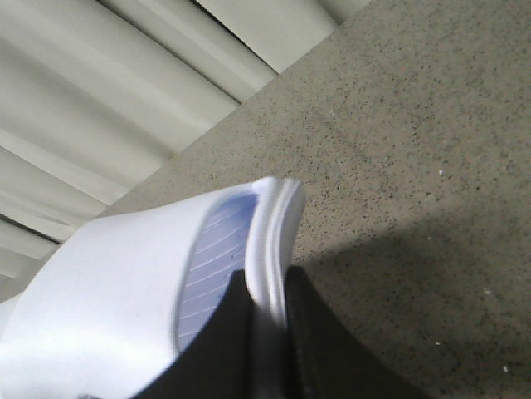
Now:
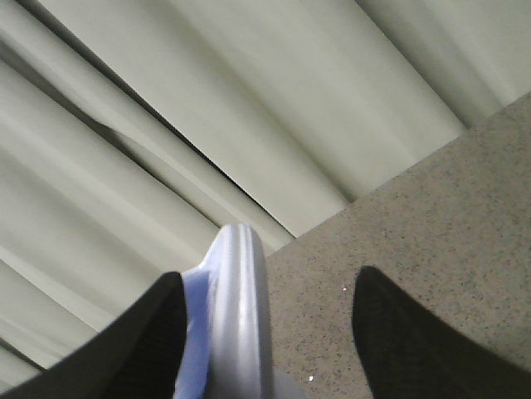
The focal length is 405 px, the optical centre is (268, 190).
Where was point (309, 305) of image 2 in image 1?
[295, 136]
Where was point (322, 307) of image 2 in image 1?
[309, 136]
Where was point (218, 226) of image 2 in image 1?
[192, 66]
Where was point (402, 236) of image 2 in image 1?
[399, 48]
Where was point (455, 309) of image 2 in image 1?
[456, 111]
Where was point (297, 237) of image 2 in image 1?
[280, 72]
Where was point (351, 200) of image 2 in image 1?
[340, 22]
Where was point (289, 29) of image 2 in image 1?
out of view
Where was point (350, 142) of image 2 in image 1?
out of view
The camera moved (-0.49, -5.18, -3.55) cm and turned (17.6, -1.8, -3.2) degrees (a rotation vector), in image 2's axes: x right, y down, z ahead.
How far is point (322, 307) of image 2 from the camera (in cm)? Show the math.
In image 1: (309, 136)
Lens distortion: small
Corrected for the turn = (309, 136) rotated by (-17.6, 1.8, 3.2) degrees = (322, 264)
Shift in y = 264 - 307 = -43 px
Pixels from centre = 264 - 190 = 74 px
Depth = (focal length * move down - pixels from centre * move ahead) / shift = (405 * (-5.18) - 74 * (-3.55)) / (-43) = (-2097.9 - (-262.7)) / (-43) = -1835.2 / (-43) = 42.7 cm
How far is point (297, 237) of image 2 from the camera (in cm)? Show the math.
In image 1: (280, 72)
Lens distortion: small
Corrected for the turn = (280, 72) rotated by (-17.6, 1.8, 3.2) degrees = (295, 201)
Shift in y = 201 - 237 = -36 px
Pixels from centre = 201 - 190 = 11 px
Depth = (focal length * move down - pixels from centre * move ahead) / shift = (405 * (-5.18) - 11 * (-3.55)) / (-36) = (-2097.9 - (-39.05)) / (-36) = -2058.85 / (-36) = 57.2 cm
